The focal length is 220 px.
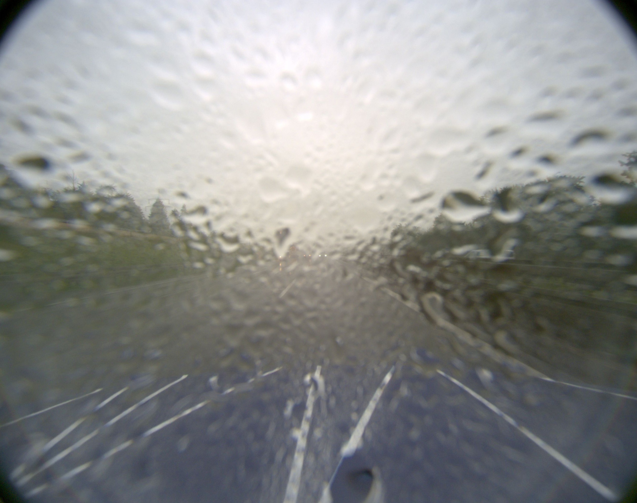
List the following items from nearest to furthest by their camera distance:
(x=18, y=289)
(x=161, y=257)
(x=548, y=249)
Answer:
(x=18, y=289)
(x=161, y=257)
(x=548, y=249)

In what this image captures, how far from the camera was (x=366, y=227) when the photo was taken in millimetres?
3212

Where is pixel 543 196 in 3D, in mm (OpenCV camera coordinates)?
(30903, -7881, 30920)

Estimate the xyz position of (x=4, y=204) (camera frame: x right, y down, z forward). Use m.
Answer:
(-78.44, -12.37, 55.59)

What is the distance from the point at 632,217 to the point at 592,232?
9.51 ft

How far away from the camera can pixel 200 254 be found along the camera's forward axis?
1205 inches

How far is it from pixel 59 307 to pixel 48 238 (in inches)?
530

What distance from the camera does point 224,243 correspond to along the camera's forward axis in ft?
142

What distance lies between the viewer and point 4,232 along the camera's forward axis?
14.2 metres

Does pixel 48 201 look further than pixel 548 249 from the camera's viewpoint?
Yes

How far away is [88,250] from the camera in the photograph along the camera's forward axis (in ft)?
56.0

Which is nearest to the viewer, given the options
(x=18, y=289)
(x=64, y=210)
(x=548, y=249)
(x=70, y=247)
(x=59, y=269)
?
(x=18, y=289)

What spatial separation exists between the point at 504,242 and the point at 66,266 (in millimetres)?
48362

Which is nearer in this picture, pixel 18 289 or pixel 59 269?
pixel 18 289

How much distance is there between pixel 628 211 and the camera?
21.3m

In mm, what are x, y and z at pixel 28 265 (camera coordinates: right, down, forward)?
(-15860, 635, 12164)

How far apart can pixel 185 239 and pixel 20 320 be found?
30757 millimetres

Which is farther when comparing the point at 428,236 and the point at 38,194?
the point at 38,194

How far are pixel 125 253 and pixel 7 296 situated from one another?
39.6ft

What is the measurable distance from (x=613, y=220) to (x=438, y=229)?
32753mm

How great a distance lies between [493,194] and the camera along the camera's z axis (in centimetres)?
3881

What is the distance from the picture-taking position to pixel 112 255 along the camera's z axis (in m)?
18.2

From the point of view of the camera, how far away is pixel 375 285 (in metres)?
10.7
